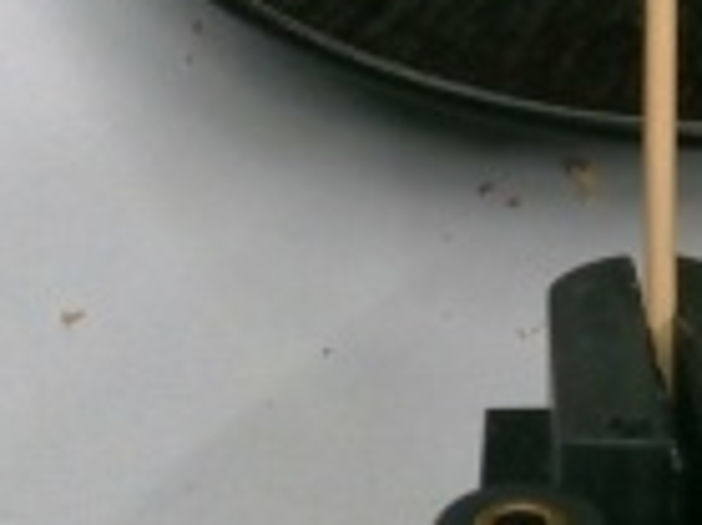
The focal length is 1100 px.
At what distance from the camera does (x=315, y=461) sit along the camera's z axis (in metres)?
0.14

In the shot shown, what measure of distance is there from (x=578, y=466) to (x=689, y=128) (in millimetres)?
67

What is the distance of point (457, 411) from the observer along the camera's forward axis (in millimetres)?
139

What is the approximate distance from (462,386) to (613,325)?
0.05m

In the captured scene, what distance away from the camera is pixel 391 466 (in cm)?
13.6

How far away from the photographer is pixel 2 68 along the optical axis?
0.17m

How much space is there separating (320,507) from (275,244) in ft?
0.12

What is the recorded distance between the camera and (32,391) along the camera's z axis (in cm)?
14.7

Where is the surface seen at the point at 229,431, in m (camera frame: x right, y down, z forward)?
(-0.014, 0.021, 0.141)

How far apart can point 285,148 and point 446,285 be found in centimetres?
3.3

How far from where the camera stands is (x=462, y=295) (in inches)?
5.78

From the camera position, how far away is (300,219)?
6.12 inches

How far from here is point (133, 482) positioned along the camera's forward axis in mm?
139

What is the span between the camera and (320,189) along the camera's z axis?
0.16m

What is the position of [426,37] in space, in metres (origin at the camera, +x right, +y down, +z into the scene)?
(0.010, -0.029, 0.143)

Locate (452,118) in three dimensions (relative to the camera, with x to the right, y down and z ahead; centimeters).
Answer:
(1.5, -2.1, 16.2)
